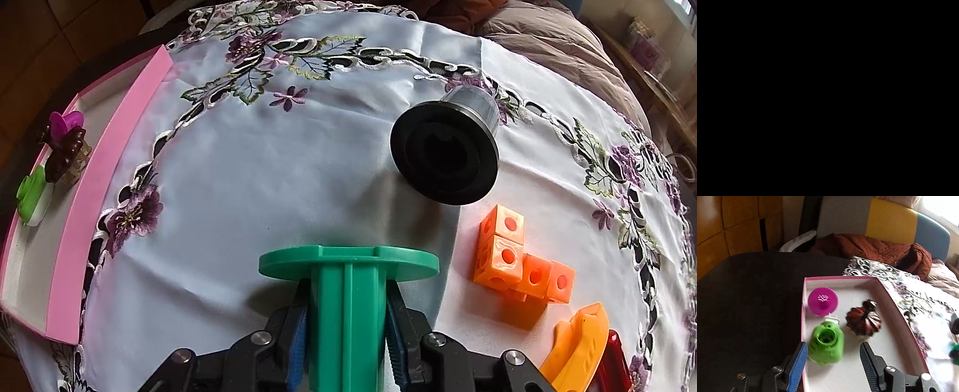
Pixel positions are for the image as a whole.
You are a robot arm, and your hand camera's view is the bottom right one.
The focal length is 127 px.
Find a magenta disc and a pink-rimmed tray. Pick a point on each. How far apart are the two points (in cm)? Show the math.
Magenta disc: at (823, 304), depth ≈ 24.4 cm
Pink-rimmed tray: at (891, 326), depth ≈ 24.3 cm
Gap across the image ≈ 14.7 cm
Depth gap = 24.4 - 24.3 = 0.1 cm
Distance = sqrt(gap across the image^2 + depth gap^2) = sqrt(14.7^2 + 0.1^2) = 14.7 cm
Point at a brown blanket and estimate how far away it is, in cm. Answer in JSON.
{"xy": [869, 249], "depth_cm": 64.8}
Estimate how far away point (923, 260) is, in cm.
55.7
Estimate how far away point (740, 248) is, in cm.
67.3
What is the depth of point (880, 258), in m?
0.60
